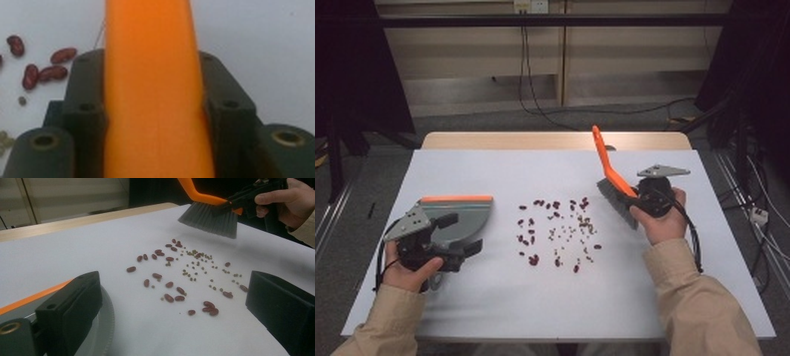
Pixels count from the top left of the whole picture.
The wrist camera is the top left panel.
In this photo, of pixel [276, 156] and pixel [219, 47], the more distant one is pixel [219, 47].
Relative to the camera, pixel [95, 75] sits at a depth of 9.0 cm.
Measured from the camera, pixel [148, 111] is 7.8 cm away.
